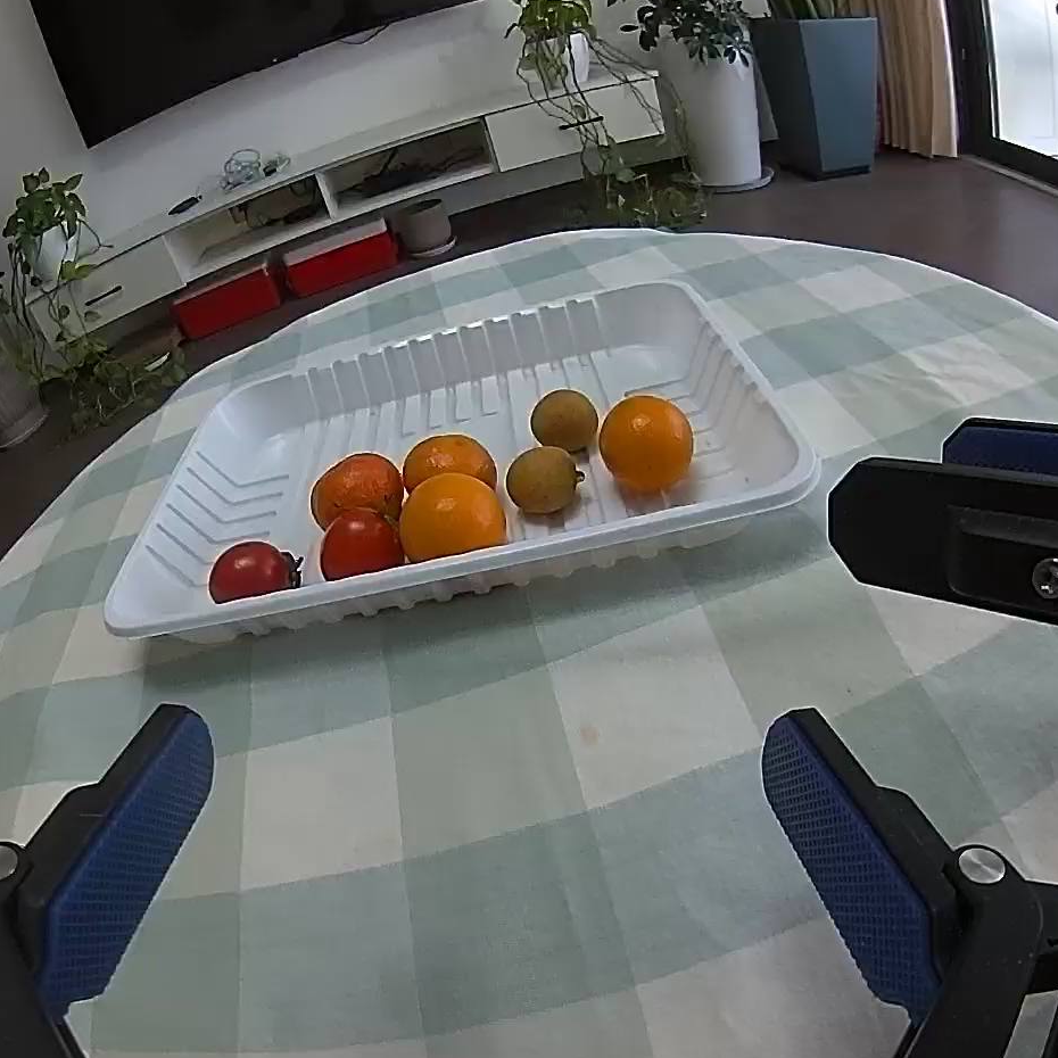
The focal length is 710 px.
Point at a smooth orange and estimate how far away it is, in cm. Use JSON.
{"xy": [453, 511], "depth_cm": 24.9}
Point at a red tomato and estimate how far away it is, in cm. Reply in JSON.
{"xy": [358, 542], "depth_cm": 25.6}
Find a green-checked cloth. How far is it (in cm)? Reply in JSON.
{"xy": [485, 967], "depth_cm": 15.6}
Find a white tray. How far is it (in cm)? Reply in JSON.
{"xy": [257, 454], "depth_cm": 39.1}
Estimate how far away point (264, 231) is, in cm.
204.8
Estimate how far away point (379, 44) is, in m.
1.848
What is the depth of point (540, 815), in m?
0.188
